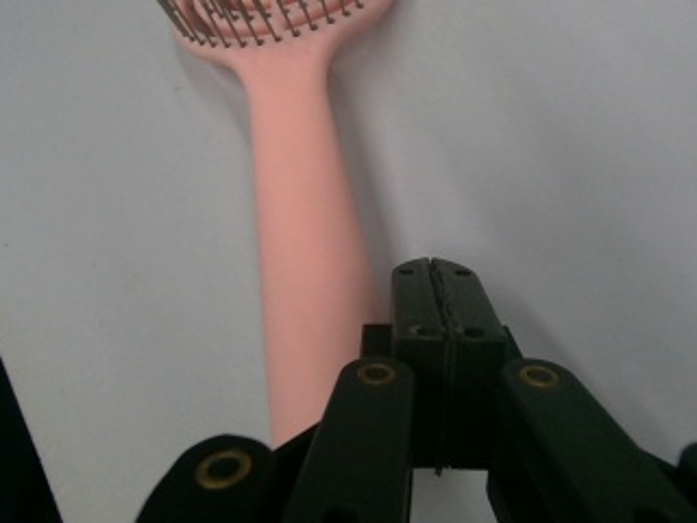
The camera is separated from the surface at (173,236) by 14.0 cm.
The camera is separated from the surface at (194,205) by 14.1 cm.
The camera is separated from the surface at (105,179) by 14.8 cm.
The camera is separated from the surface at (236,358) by 12.8 cm.
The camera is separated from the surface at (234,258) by 13.5 cm.
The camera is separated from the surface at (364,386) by 6.4 cm.
